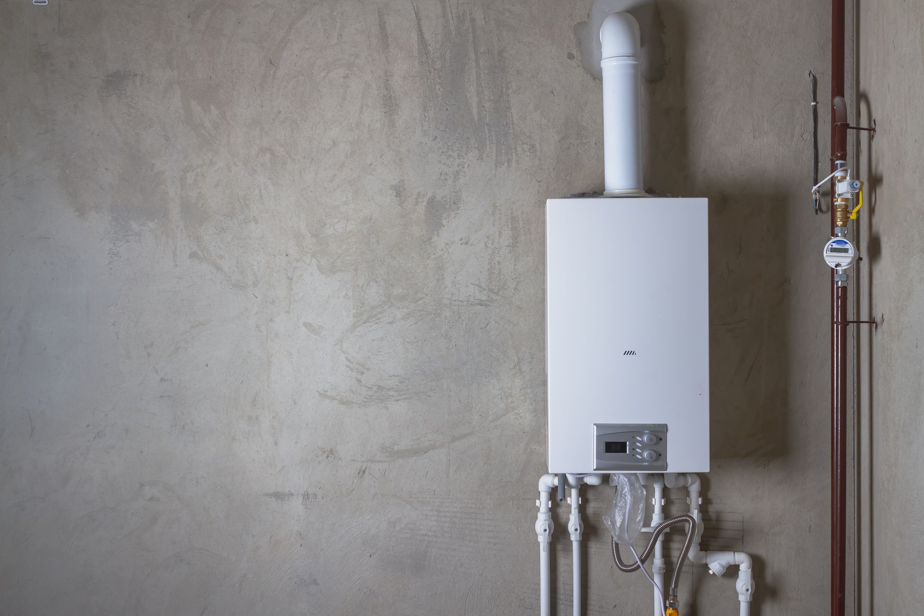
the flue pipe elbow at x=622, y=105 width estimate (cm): 9
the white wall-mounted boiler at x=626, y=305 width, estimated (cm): 39
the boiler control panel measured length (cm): 18
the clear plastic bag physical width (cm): 9
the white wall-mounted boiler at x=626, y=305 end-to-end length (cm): 112
